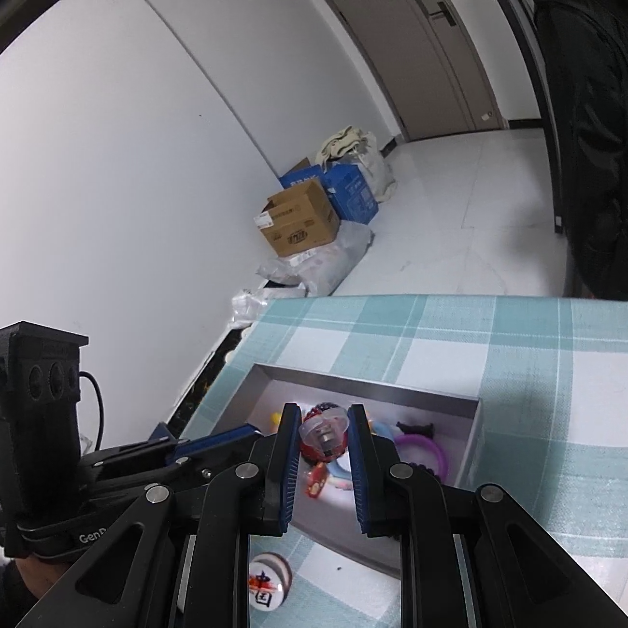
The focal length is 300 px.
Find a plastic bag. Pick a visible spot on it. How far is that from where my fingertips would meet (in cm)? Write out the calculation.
Where the fingertips would meet: at (328, 417), depth ≈ 12.9 cm
Plastic bag: at (322, 266), depth ≈ 105.4 cm
Ahead = object depth - fingertip depth = 105.4 - 12.9 = 92.5 cm
Right of the fingertips ≈ -1.1 cm
Down from the fingertips ≈ -28.2 cm
Distance = √(ahead² + right² + down²) = √(92.5² + (-1.1)² + (-28.2)²) = 96.7 cm
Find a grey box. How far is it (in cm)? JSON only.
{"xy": [328, 518], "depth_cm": 18.3}
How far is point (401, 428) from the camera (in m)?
0.19
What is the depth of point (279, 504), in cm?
6.8
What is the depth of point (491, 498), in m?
0.06
